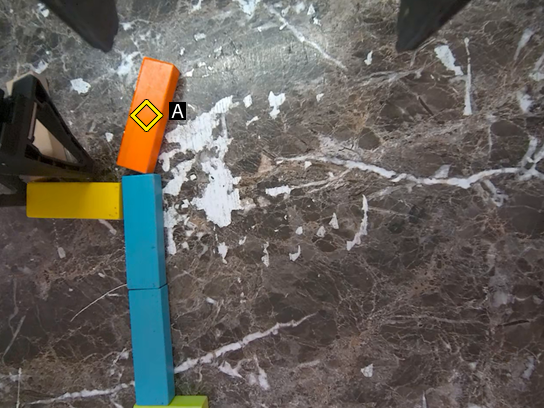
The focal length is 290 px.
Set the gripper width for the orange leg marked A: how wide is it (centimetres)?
3.4 centimetres

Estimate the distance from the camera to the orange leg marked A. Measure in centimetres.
25.0 centimetres

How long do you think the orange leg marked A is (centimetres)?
9.1 centimetres

